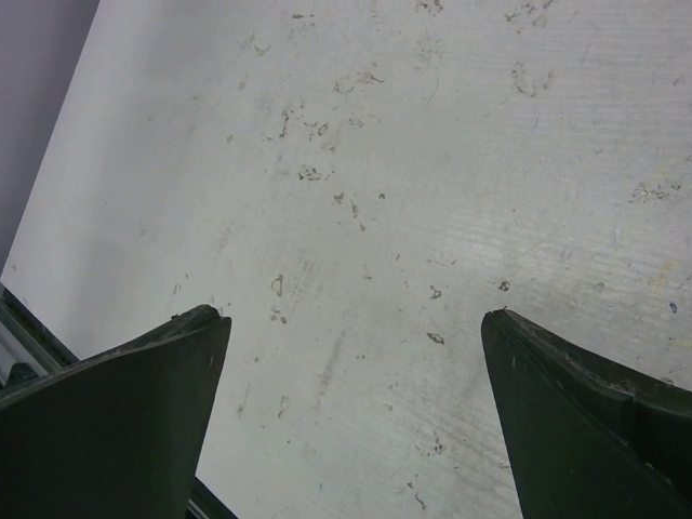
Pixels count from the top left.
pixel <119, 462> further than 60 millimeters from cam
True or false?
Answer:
True.
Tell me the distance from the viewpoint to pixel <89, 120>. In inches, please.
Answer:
21.8 inches.
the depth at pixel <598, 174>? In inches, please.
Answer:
Its depth is about 8.4 inches.
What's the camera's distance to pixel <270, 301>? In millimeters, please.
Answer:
Roughly 322 millimeters from the viewpoint.
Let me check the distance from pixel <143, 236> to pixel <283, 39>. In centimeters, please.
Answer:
Approximately 21.4 centimeters.
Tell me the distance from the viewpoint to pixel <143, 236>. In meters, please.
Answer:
It's roughly 0.434 meters from the lens.
